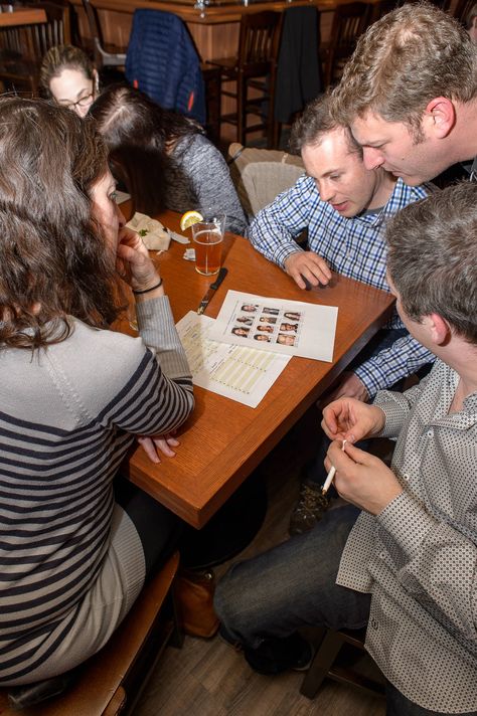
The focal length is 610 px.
Give your best guess for how wide the white pen at (330,475) is.
0.01 m.
Give your best guess for how wide the sleeve cuff at (407,524) is.
a: 0.08 m
b: 0.15 m
a
Which is nearer in depth, the leather handbag at (196,602) or the white pen at (330,475)?
a: the leather handbag
b: the white pen
b
Find the depth of the sleeve cuff at (407,524).
a: 0.94 m
b: 0.61 m
a
